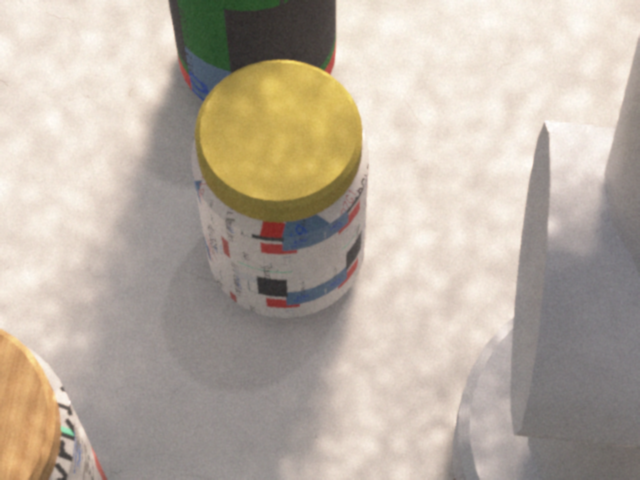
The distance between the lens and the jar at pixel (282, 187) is 52.2 cm.
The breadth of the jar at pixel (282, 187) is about 6.1 cm.
